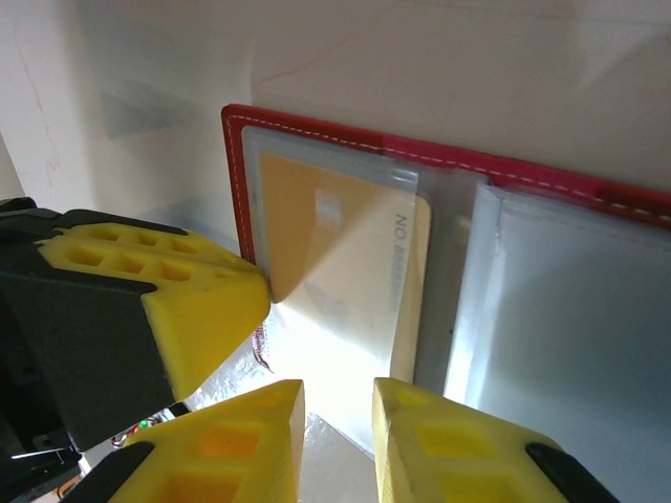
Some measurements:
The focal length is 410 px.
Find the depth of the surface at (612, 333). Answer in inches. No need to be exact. It's 3 inches away.
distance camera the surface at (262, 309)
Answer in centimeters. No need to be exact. The depth is 13 centimeters.
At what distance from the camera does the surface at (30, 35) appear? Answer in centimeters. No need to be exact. The camera is 25 centimeters from the surface at (30, 35).
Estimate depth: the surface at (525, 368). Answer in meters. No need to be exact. Around 0.08 meters.
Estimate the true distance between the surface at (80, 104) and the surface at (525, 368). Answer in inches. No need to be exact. roughly 10 inches
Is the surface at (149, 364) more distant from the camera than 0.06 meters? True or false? True.
